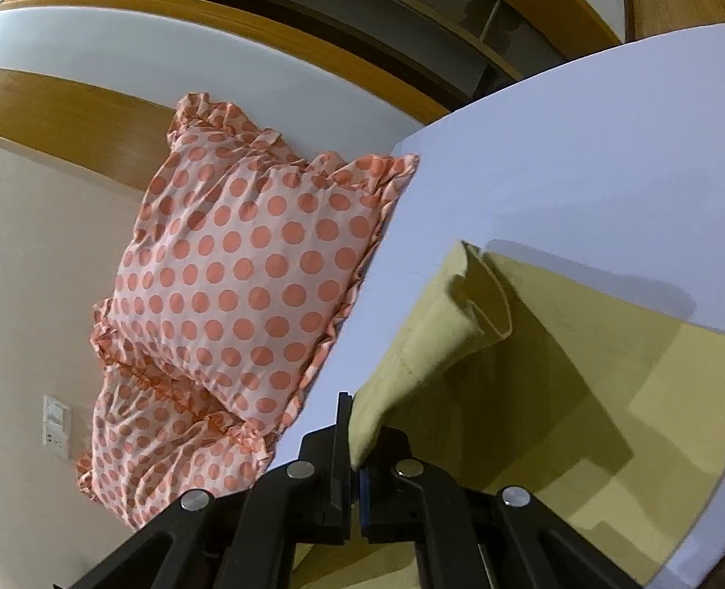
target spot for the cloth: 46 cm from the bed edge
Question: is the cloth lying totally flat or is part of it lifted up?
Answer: part of it is lifted up, pinched in the gripper.

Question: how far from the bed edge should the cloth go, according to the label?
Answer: it should go 46 cm from the bed edge.

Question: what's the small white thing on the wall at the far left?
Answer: a wall socket or switch plate

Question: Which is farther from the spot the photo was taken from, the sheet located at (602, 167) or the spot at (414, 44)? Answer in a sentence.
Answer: Of the sheet located at (602, 167) and the spot at (414, 44), the one sitting further away is the spot at (414, 44).

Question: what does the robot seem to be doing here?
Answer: folding a cloth

